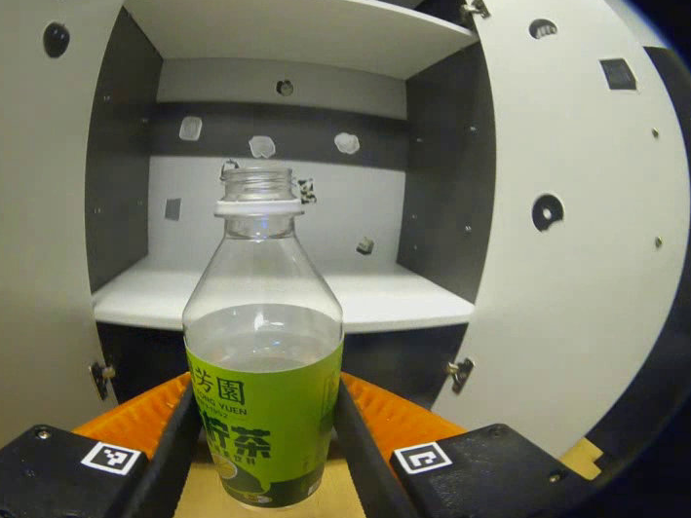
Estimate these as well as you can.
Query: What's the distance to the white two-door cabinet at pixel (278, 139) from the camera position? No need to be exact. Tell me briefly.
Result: The camera is separated from the white two-door cabinet at pixel (278, 139) by 514 mm.
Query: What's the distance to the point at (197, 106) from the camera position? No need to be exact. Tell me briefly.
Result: The camera is separated from the point at (197, 106) by 450 mm.
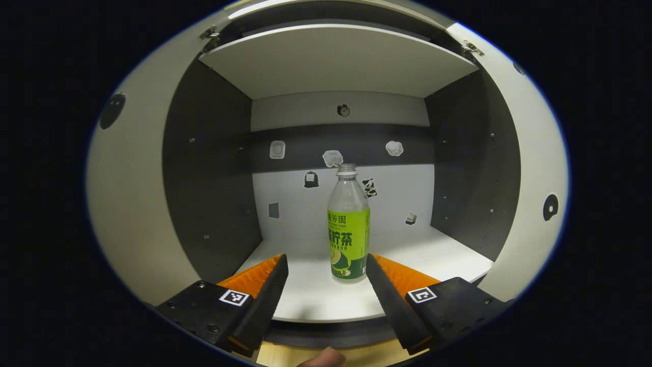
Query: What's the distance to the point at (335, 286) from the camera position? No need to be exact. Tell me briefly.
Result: The camera is separated from the point at (335, 286) by 223 mm.
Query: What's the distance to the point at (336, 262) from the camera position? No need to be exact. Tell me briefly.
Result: The camera is separated from the point at (336, 262) by 227 mm.
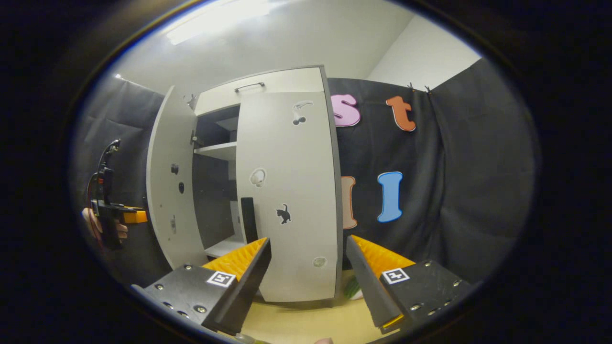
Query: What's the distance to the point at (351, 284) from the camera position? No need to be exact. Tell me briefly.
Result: The camera is separated from the point at (351, 284) by 574 mm.
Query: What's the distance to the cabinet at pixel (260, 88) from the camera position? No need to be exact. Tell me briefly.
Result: The camera is separated from the cabinet at pixel (260, 88) by 424 mm.
